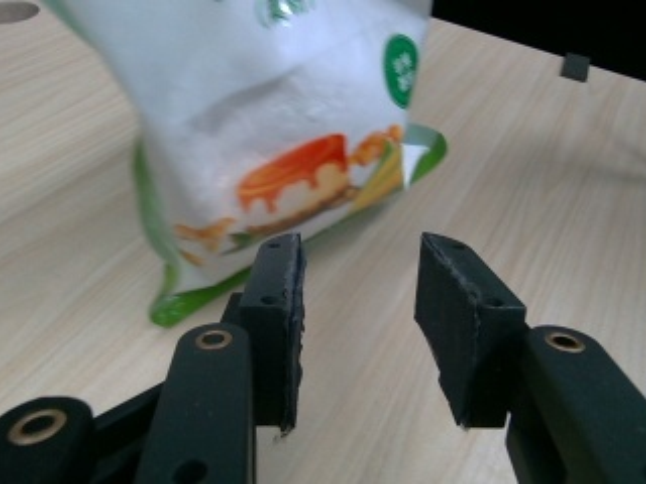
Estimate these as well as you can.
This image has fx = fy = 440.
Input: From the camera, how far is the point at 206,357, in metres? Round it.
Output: 0.07
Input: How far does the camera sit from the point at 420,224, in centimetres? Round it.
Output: 23
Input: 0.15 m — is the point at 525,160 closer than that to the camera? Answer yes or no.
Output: no
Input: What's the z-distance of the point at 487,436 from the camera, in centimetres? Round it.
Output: 16
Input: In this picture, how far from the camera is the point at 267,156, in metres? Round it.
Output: 0.15
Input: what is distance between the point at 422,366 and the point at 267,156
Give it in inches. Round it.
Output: 4
